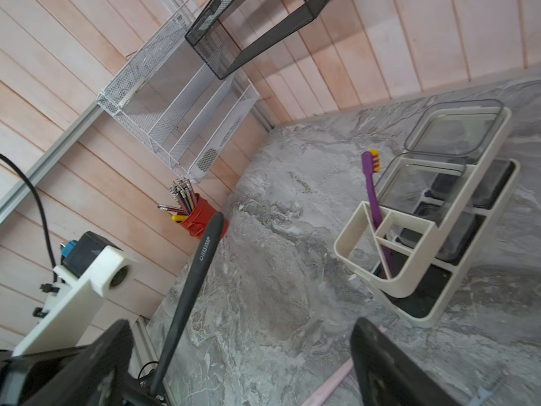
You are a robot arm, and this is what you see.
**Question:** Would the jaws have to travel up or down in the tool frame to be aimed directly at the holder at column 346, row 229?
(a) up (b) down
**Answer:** b

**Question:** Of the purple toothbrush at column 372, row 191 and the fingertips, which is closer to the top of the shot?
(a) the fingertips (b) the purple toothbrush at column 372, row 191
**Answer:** b

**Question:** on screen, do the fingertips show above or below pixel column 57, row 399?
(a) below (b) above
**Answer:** b

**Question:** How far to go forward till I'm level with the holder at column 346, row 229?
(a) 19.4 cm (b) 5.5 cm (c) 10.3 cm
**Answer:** a

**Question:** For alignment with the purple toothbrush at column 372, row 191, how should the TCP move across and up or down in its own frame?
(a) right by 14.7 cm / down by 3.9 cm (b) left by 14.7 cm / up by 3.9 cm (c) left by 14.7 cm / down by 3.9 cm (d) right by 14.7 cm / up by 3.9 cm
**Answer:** a

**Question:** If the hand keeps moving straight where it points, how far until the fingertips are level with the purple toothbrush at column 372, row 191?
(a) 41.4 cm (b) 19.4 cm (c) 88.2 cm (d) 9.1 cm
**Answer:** b

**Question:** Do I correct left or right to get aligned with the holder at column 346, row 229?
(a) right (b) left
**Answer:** a

